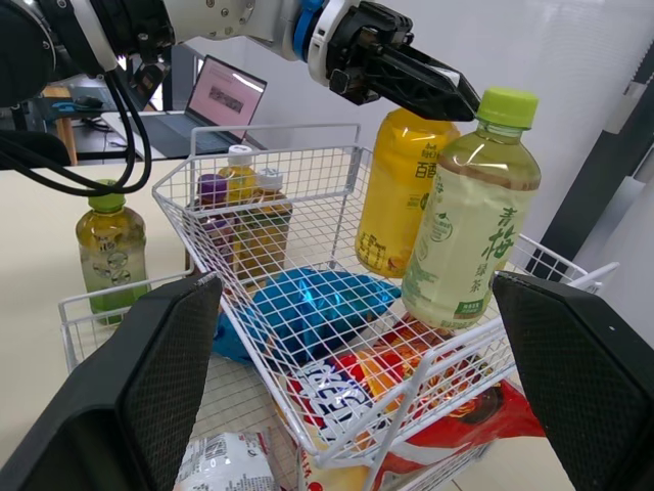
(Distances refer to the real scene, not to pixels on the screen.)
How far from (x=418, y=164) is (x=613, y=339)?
22.5cm

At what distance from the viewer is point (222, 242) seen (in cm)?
43.2

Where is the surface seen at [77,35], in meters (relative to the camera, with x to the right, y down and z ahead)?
(-0.152, -0.128, 0.238)

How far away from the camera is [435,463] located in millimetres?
315

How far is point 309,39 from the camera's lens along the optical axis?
0.920 feet

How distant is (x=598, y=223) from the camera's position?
71.7cm

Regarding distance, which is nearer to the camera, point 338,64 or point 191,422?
point 191,422

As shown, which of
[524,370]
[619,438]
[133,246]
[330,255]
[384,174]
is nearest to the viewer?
[619,438]

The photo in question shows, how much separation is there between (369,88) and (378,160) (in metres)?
0.051

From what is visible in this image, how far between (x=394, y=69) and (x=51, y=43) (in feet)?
0.682

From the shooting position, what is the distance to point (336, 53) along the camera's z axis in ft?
0.875

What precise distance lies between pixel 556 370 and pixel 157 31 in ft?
0.950

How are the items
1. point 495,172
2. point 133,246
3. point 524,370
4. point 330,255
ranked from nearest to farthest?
1. point 524,370
2. point 495,172
3. point 133,246
4. point 330,255

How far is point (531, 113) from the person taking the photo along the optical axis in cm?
21.9

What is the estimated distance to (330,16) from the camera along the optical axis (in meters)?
0.259

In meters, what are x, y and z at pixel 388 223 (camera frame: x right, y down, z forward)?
(0.047, -0.019, 0.314)

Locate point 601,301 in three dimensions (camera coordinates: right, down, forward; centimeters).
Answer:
(5.0, 1.0, 7.3)

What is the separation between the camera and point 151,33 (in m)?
0.257

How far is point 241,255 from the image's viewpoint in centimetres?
46.2

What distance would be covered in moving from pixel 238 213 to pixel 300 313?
13.1 centimetres

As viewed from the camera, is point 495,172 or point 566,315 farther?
point 495,172

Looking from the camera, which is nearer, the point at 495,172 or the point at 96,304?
the point at 495,172

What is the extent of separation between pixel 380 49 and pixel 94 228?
12.03 inches
